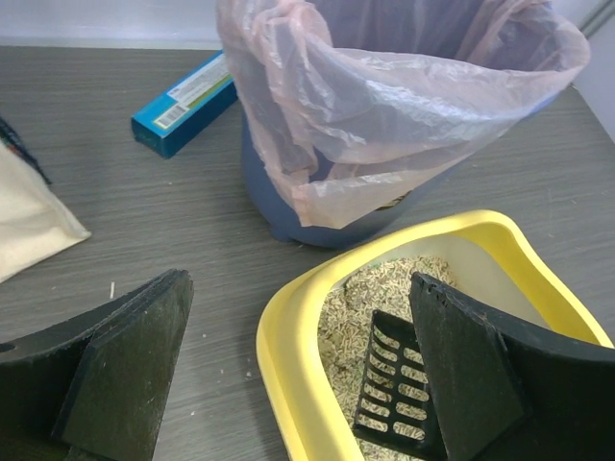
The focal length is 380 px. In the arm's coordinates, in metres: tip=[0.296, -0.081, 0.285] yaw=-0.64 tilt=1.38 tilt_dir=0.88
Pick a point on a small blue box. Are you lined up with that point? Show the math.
Small blue box: pixel (195, 101)
Spot straight below the gripper: (241, 373)
Offset right in the picture ≈ -0.083 m
Offset up in the picture ≈ 0.309 m
Picture right, in the arm's axes = (cos(yaw), sin(yaw)) = (cos(-0.64), sin(-0.64)) = (0.802, -0.597)
Picture up, in the arm's axes = (-sin(yaw), cos(yaw)) = (0.597, 0.802)
Move = offset right * picture right + offset up * picture up = -0.083 * (0.802, -0.597) + 0.309 * (0.597, 0.802) = (0.118, 0.297) m
Goal = tip + move = (0.296, -0.081) + (0.118, 0.297) = (0.414, 0.216) m
Length of the move = sqrt(0.118^2 + 0.297^2) = 0.320 m
Lined up (within 0.02 m)? 0.320 >= 0.02, so no
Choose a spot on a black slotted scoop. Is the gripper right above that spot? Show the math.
Black slotted scoop: pixel (396, 418)
Spot straight below the gripper: (241, 373)
Offset right in the picture ≈ 0.150 m
Offset up in the picture ≈ -0.042 m
Picture right, in the arm's axes = (cos(yaw), sin(yaw)) = (cos(-0.64), sin(-0.64)) = (0.802, -0.597)
Picture up, in the arm's axes = (-sin(yaw), cos(yaw)) = (0.597, 0.802)
Move = offset right * picture right + offset up * picture up = 0.150 * (0.802, -0.597) + (-0.042) * (0.597, 0.802) = (0.095, -0.123) m
Goal = tip + move = (0.296, -0.081) + (0.095, -0.123) = (0.391, -0.204) m
Length of the move = sqrt(0.095^2 + (-0.123)^2) = 0.155 m
Lined up (within 0.02 m)? 0.155 >= 0.02, so no
